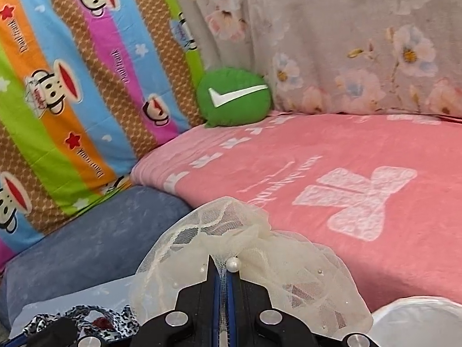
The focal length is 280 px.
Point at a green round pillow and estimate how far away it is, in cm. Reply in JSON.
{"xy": [232, 96], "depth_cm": 124.1}
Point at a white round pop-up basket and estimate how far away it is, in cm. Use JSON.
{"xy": [437, 338], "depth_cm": 30.2}
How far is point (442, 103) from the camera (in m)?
0.667
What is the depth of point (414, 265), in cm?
34.6
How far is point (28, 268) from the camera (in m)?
0.764
